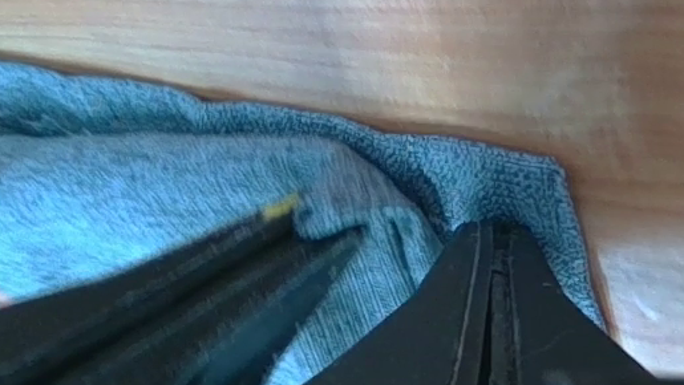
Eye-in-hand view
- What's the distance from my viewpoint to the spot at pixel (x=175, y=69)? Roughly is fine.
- 20 cm
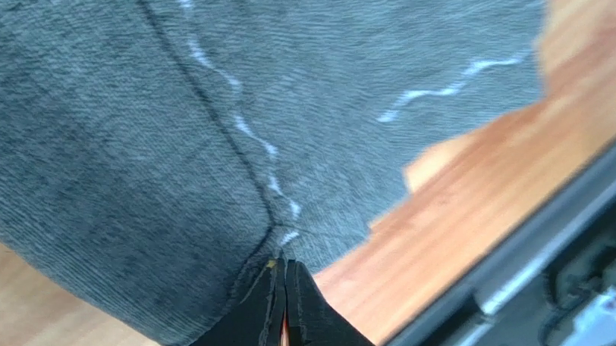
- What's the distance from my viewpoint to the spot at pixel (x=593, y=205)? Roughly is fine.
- 29 cm
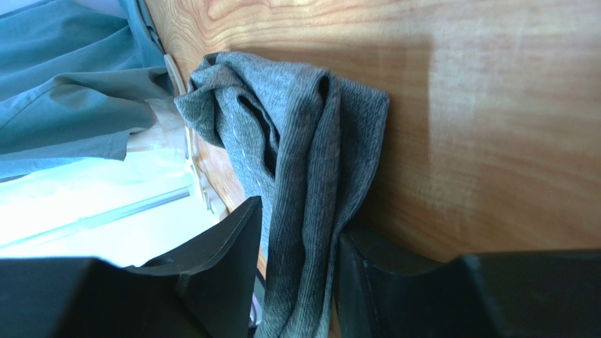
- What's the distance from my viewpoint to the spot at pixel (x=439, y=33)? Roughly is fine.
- 7 cm
